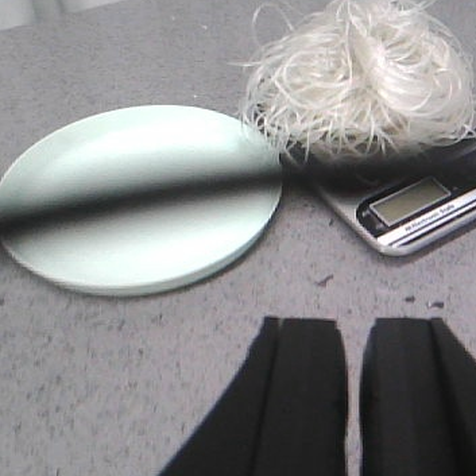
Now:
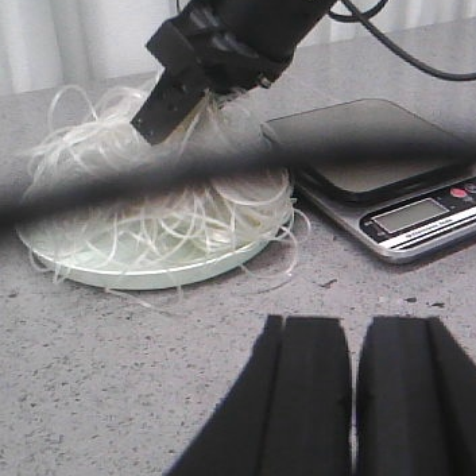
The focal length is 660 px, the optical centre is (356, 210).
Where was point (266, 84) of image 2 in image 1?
moved
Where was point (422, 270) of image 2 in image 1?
[422, 261]
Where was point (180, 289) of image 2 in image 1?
[171, 293]
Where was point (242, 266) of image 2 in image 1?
[234, 263]
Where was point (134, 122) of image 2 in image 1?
moved
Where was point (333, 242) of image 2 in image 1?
[329, 227]
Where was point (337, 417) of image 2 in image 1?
on the gripper
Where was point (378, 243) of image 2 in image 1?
[375, 238]
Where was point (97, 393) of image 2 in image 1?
[92, 421]
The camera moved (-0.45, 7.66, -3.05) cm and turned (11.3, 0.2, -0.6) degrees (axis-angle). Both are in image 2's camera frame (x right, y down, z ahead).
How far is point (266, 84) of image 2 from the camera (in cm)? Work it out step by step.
In image 1: it moved, so can't triangulate
Estimated depth ≈ 41.2 cm
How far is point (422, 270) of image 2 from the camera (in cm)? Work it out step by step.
In image 1: (422, 261)
Lens distortion: small
Without the rotation = (422, 261) rotated by (-11.3, -0.2, 0.6) degrees = (421, 396)
Parallax in y = 396 - 270 = 126 px
Pixels from centre = 396 - 210 = 186 px
Depth = (focal length × move down - pixels from centre × move ahead) / parallax = (660 × 7.66 - 186 × (-3.05)) / 126 = (5055.6 - (-567.3)) / 126 = 5622.9 / 126 = 44.6 cm
